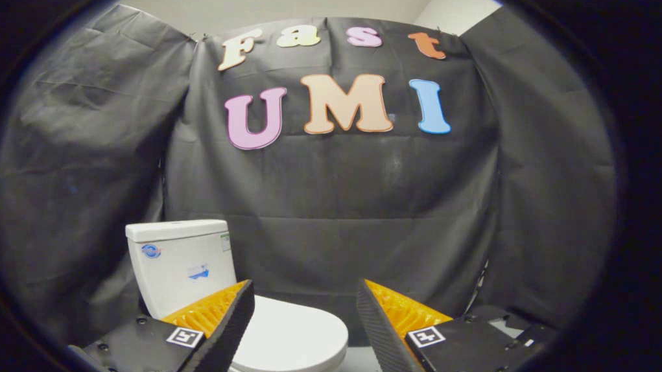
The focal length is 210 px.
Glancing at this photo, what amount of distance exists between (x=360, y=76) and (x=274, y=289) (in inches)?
43.57

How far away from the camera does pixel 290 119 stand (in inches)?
32.09

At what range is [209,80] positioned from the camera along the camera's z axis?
876 mm

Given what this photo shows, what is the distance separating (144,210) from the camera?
0.632m

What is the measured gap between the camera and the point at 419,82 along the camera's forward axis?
31.18 inches

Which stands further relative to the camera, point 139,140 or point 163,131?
point 163,131

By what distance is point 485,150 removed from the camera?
783 mm

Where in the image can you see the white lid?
[294,336]

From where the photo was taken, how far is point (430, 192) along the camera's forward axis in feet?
2.619

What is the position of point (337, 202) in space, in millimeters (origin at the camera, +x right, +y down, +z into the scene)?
(25, 72, 814)

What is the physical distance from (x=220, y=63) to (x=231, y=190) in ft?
2.721

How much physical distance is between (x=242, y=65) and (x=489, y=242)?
155.5 cm

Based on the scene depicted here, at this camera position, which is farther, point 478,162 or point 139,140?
point 478,162

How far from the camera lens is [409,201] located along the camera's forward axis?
80.2 cm

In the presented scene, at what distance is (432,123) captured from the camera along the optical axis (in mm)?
785

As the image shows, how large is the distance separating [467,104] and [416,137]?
1.253ft

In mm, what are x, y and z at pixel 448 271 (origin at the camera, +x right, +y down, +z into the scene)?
(515, 404, 740)
